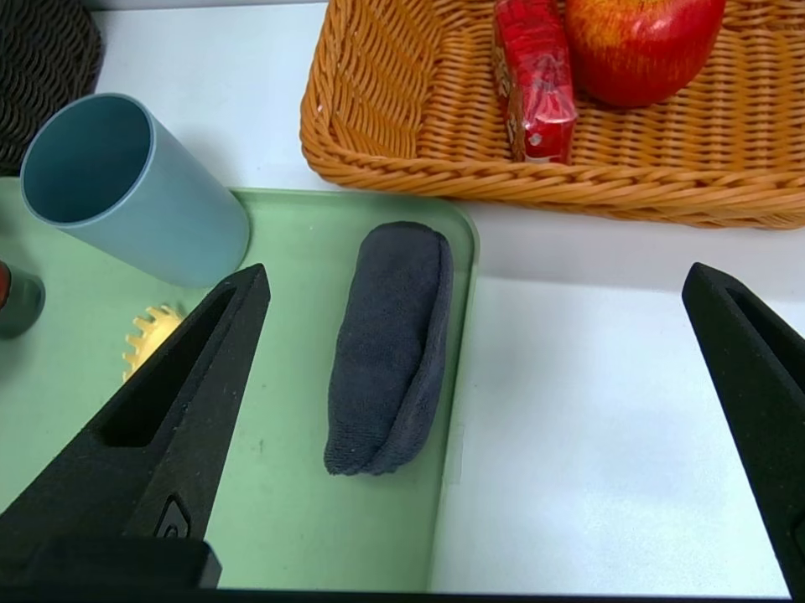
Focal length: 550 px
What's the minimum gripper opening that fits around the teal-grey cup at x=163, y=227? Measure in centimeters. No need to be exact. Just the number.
7
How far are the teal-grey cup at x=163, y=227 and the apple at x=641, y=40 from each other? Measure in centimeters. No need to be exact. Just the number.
25
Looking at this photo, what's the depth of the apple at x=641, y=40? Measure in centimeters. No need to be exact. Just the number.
26
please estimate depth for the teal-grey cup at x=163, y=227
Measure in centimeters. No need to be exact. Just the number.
27
